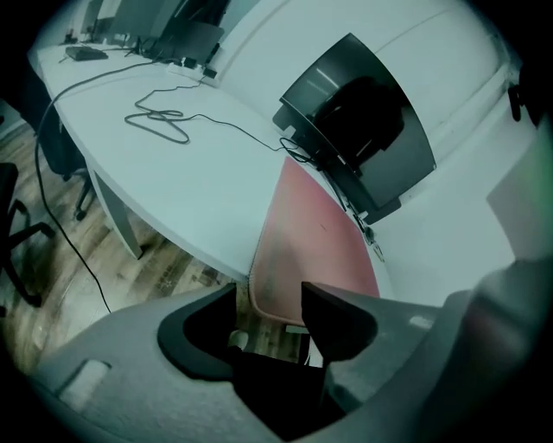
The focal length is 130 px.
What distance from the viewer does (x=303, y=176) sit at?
0.363m

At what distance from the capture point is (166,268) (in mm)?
615

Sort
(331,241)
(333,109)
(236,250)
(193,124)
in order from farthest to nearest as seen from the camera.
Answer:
(333,109) → (331,241) → (193,124) → (236,250)

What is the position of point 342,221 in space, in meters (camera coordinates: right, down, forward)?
(0.214, 0.008, 0.385)

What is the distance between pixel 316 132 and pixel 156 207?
501 millimetres

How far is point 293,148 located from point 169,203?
49.5cm

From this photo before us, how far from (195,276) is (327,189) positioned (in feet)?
2.879

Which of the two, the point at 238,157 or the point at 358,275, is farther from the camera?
the point at 358,275

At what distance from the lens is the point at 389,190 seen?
1.486ft

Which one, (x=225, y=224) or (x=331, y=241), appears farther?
(x=331, y=241)

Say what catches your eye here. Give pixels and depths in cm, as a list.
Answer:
- mat (310, 234): 21.0 cm

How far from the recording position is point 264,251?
132 millimetres

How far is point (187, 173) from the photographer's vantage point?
120 mm

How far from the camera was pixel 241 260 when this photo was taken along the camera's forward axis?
4.41 inches

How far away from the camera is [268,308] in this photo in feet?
0.326

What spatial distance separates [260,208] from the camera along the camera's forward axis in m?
0.166

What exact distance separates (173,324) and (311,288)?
0.080 meters

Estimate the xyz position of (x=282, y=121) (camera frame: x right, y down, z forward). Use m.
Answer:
(0.035, -0.413, 0.475)
